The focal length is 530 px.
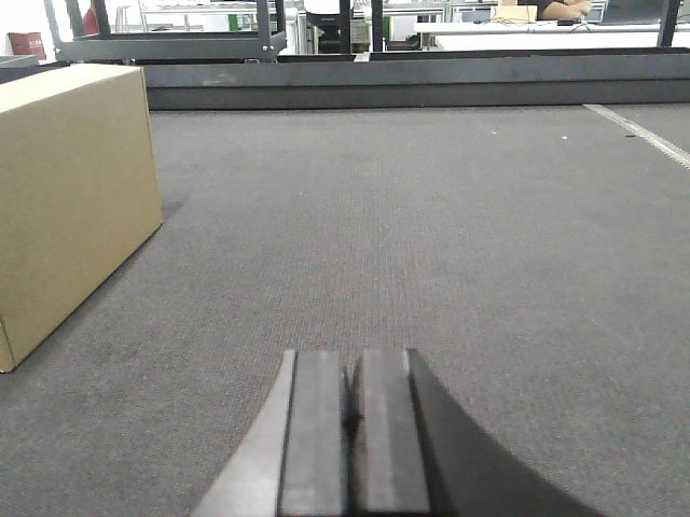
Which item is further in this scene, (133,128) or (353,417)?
(133,128)

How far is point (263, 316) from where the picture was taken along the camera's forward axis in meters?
0.383

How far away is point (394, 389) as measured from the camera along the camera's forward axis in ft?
0.317

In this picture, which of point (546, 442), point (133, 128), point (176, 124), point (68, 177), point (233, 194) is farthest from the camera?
point (176, 124)

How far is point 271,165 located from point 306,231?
0.212 m

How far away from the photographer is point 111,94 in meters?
0.433

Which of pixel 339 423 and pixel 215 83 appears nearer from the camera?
pixel 339 423

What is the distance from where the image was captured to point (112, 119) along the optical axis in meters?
0.436

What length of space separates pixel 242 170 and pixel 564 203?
380 mm

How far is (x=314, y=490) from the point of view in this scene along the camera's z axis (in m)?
0.073

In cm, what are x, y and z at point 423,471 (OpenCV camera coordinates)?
(1.1, 3.3, 7.6)

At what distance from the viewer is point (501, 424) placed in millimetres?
287

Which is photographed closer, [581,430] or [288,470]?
[288,470]

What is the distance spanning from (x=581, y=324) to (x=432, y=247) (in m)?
0.145

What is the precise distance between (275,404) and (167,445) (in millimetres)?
214

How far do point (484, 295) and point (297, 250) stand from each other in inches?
6.62

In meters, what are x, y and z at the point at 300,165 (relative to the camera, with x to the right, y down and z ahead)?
(-0.057, -0.099, 0.691)

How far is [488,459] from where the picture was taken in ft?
0.246

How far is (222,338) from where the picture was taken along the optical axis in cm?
35.9

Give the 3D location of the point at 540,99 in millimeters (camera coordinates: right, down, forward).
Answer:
(342, -247, 935)

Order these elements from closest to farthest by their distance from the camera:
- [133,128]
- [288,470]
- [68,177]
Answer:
[288,470] → [68,177] → [133,128]

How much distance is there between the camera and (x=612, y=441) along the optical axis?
0.907ft

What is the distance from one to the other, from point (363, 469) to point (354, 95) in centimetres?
91.6
